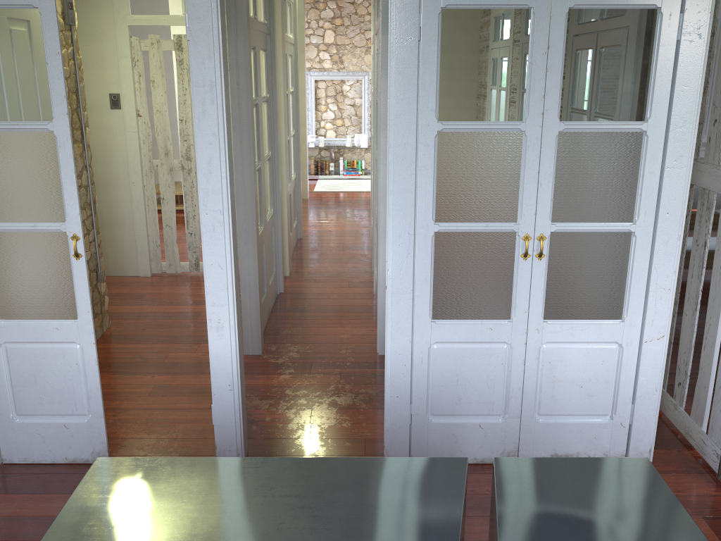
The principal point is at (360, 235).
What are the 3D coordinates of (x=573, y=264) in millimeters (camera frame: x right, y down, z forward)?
(937, 127, 2744)

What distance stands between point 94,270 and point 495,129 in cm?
305

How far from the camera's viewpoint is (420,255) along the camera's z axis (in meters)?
2.72

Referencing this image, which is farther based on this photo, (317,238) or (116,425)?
(317,238)

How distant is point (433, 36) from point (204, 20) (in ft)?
2.98

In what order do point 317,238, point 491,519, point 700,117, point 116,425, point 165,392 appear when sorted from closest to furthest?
point 491,519 → point 700,117 → point 116,425 → point 165,392 → point 317,238

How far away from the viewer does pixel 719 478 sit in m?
2.86

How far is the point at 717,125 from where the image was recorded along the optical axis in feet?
9.47

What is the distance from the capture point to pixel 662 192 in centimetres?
263

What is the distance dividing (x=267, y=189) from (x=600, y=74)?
2.96 m

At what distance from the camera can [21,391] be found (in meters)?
2.90

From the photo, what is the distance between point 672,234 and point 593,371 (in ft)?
2.33

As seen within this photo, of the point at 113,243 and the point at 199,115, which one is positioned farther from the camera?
the point at 113,243

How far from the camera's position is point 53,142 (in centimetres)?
261

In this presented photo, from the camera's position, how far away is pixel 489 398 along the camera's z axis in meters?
2.91

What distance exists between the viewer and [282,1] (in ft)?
17.2

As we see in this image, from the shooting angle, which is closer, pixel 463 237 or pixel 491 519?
pixel 491 519

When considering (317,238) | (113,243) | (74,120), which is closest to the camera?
(74,120)

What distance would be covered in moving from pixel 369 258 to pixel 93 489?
4.56m

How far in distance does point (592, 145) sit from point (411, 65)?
0.83m

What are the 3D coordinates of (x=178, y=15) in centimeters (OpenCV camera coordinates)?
(-150, -181, 514)

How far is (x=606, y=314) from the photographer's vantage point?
9.20 feet

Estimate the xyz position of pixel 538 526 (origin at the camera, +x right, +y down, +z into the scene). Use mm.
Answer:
(469, 767, 1644)
